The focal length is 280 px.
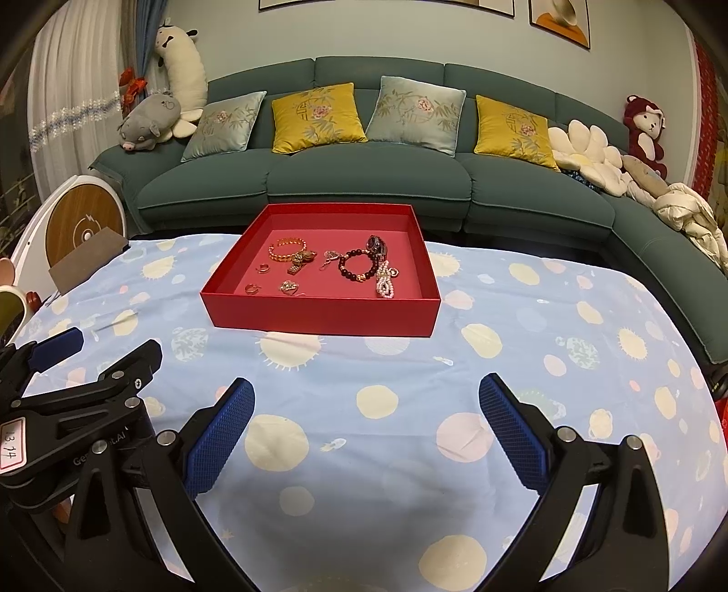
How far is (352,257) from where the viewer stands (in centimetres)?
39.8

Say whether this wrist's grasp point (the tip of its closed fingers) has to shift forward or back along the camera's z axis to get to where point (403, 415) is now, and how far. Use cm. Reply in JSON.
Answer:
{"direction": "forward", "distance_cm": 8.5}

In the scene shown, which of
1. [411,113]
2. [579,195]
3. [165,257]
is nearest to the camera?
[165,257]

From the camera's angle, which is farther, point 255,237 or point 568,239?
point 568,239

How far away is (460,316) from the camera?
0.303 meters

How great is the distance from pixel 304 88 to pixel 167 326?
1.501m

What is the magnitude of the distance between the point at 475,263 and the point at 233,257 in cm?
33.4

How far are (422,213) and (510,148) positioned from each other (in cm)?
60.7

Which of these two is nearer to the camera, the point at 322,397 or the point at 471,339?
the point at 322,397

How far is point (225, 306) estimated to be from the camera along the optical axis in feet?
0.860

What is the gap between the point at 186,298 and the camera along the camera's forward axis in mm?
320

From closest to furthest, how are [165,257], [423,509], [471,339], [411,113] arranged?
[423,509]
[471,339]
[165,257]
[411,113]

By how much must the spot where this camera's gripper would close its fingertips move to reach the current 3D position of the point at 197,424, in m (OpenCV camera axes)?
(-0.054, 0.005, -0.058)

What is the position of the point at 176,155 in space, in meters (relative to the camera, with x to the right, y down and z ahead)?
(-1.008, -0.751, 1.117)

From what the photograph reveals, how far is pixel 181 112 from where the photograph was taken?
1.137 metres

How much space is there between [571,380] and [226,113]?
1.614m

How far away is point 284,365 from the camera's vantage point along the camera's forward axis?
250 millimetres

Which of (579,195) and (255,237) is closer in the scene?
(255,237)

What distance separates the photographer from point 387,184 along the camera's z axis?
0.856 meters

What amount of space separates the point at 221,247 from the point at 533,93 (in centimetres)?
174.4

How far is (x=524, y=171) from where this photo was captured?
0.892 metres

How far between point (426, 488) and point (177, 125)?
5.779 ft

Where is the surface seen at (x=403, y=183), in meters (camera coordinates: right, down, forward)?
(0.126, -0.364, 0.853)

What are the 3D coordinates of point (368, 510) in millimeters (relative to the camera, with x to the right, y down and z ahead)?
(3, 149, 153)

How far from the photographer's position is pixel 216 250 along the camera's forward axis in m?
0.418

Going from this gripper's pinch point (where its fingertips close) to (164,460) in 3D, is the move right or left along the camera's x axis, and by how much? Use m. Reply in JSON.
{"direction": "left", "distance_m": 0.055}

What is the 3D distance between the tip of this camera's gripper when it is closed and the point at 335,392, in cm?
11.5
